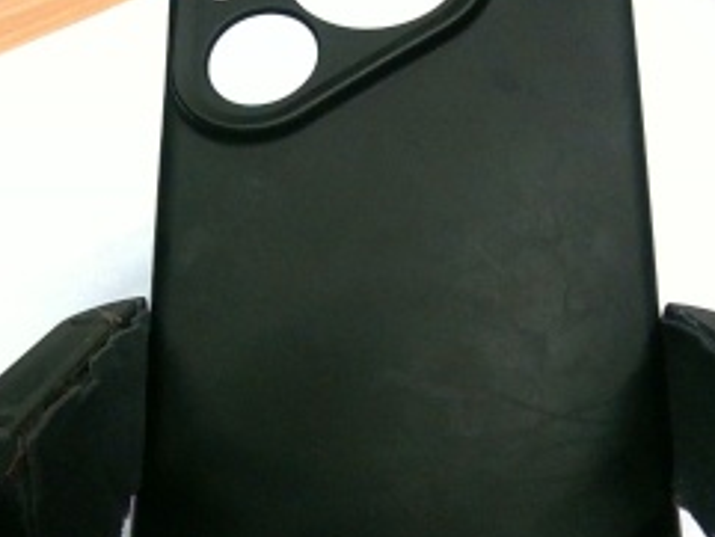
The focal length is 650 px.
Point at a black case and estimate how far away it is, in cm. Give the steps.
Location: (404, 508)
Edge pixels: (154, 314), (656, 317)
Span in the image = sqrt((656 - 154)^2 + (317 - 314)^2) = 502 px
Real span ≈ 6.7 cm
Distance = focal length * real span / span in the image = 650 * 6.7 / 502 = 8.7 cm
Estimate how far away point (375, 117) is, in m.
0.090
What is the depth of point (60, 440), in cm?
6.8
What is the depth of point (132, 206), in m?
0.251
